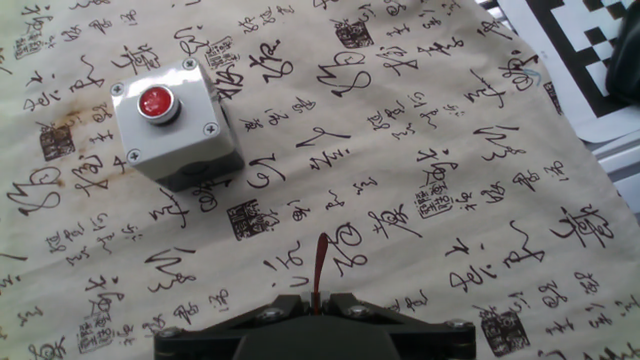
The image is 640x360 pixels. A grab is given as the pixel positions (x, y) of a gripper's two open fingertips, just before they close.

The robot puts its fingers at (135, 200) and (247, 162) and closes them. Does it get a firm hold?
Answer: No

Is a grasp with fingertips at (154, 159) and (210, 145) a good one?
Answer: No

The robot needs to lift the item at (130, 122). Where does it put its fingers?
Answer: [[118, 138], [226, 99]]

